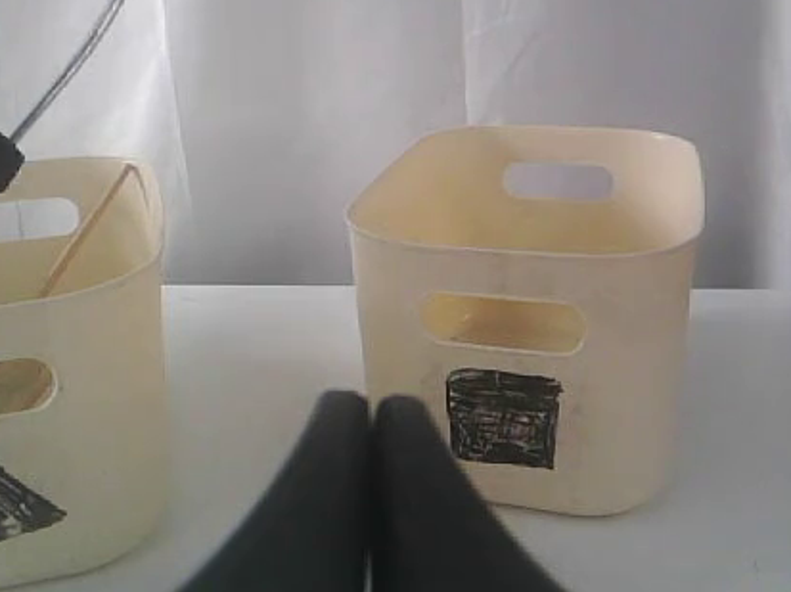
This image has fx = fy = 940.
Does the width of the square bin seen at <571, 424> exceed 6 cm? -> yes
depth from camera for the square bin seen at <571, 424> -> around 45.4 cm
